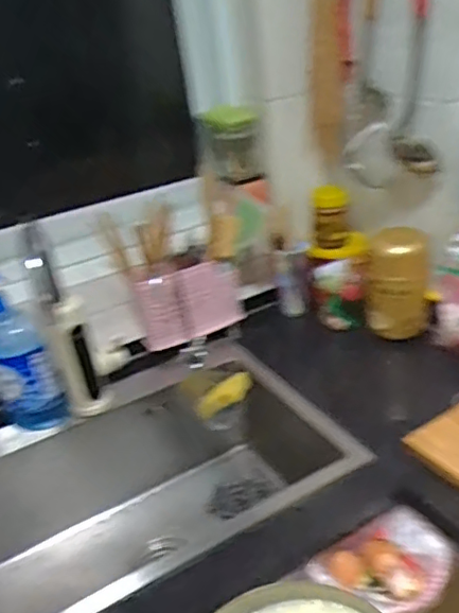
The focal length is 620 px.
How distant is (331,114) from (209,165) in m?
0.248

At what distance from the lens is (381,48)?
1.032 meters

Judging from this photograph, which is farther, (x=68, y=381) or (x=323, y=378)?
(x=323, y=378)

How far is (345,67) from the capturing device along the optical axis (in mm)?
1122

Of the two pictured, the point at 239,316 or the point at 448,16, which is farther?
the point at 239,316

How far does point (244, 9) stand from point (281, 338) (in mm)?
577

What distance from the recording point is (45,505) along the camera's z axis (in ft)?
3.369

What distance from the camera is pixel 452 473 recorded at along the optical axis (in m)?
0.780

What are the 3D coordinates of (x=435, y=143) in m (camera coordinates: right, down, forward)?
(0.340, -0.268, 1.021)

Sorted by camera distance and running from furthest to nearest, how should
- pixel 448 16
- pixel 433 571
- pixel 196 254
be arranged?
pixel 196 254 > pixel 448 16 > pixel 433 571

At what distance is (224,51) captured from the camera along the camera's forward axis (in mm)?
1131

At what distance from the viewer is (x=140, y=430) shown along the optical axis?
1.074 meters

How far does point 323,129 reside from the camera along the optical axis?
118.7cm

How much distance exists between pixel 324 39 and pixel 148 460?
2.651ft

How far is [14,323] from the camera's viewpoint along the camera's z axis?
98.4 cm

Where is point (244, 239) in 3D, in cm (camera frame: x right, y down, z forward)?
(2.8, -11.8, 112.4)

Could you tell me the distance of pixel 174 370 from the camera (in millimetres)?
1075

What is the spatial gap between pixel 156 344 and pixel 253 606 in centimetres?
62.6

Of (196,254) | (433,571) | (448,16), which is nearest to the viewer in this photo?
(433,571)

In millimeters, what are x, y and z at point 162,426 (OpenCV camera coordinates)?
(-117, 214, 1091)

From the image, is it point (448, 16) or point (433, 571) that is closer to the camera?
point (433, 571)

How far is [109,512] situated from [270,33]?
2.889 feet

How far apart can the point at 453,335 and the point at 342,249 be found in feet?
0.941
